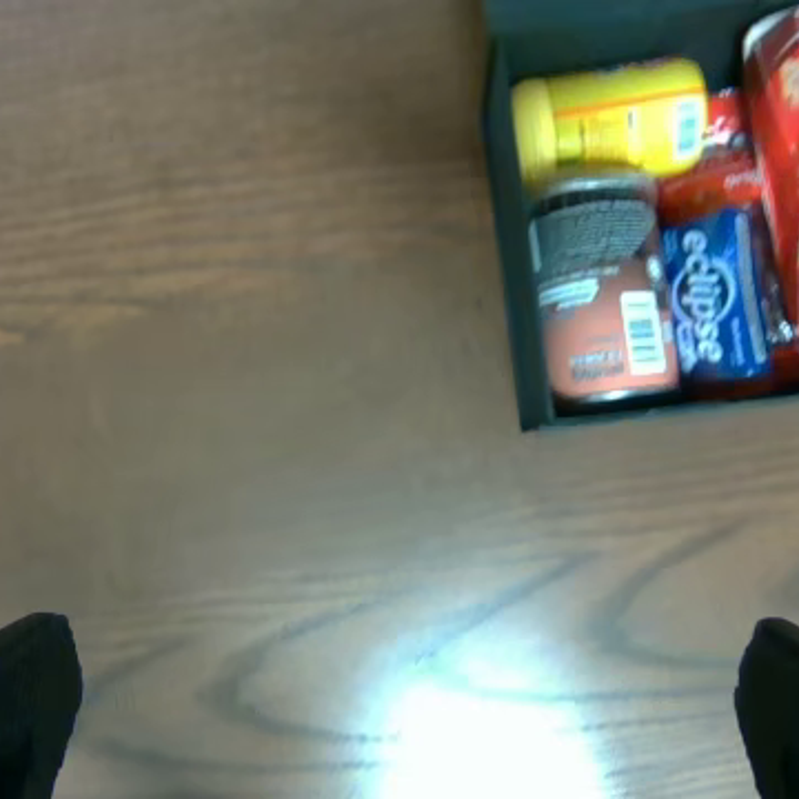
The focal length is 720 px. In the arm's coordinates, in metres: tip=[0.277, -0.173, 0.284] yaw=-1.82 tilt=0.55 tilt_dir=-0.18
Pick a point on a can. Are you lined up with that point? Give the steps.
Can: pixel (602, 287)
Spot straight below the gripper: (420, 512)
Error right in the image ≈ 0.082 m
Error up in the image ≈ 0.105 m
Image right, in the arm's axes = (cos(yaw), sin(yaw)) = (cos(-1.82), sin(-1.82)) = (-0.247, -0.969)
Image up, in the arm's axes = (-sin(yaw), cos(yaw)) = (0.969, -0.247)
Move = error right · image right + error up · image up = 0.082 · (-0.247, -0.969) + 0.105 · (0.969, -0.247) = (0.081, -0.105) m
New position = tip + move = (0.277, -0.173) + (0.081, -0.105) = (0.358, -0.278) m
Length of the move = √(0.081² + (-0.105)²) = 0.133 m
Lined up (within 0.02 m)? 0.133 ≥ 0.02, so no
